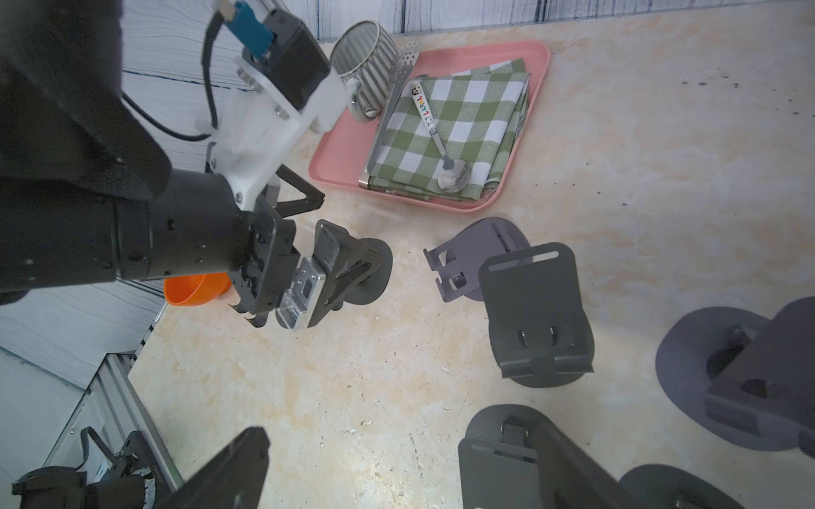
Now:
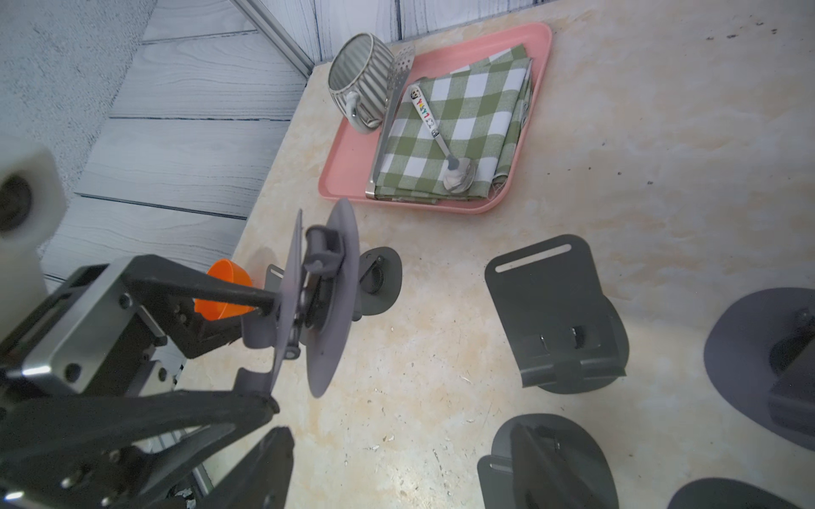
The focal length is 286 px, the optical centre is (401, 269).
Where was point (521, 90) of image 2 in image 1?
[517, 102]
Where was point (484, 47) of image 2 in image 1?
[486, 55]
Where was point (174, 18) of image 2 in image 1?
out of view
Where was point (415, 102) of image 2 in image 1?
[416, 98]
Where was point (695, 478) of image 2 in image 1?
[639, 464]
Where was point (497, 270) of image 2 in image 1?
[490, 269]
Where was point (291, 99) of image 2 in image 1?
hidden
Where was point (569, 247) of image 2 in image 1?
[557, 254]
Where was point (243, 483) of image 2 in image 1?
on the gripper
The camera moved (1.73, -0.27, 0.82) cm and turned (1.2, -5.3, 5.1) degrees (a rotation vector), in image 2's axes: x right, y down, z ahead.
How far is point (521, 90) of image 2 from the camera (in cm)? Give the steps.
Match in image 1: (517, 102)
Lens distortion: small, but non-square pixels can throw off triangulation
Depth ~ 30.5 cm
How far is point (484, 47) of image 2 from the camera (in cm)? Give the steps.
Match in image 1: (486, 55)
Lens distortion: small, but non-square pixels can throw off triangulation
Depth ~ 36.4 cm
